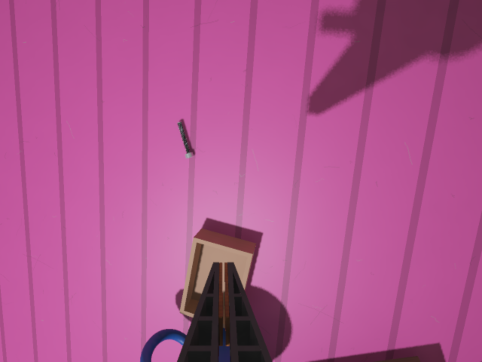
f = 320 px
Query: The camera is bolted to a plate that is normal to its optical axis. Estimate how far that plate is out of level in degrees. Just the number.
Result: 14
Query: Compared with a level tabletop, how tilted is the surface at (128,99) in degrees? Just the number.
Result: 0
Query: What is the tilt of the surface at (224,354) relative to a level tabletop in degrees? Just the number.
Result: 87
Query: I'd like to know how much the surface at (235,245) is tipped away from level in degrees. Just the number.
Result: 89
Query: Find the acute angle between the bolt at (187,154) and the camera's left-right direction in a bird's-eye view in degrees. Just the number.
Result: 74
